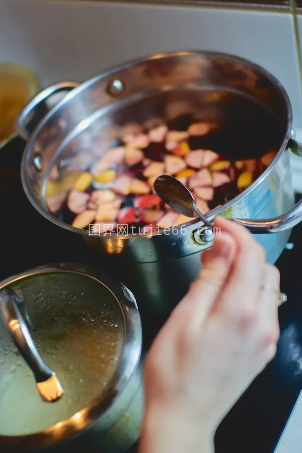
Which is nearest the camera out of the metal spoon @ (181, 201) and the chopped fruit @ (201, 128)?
The metal spoon.
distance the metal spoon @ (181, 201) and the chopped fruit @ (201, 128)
About 14.6 cm.
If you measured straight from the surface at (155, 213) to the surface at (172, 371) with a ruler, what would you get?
About 21.3 cm.
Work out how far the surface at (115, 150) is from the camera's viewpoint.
About 66.9 cm.
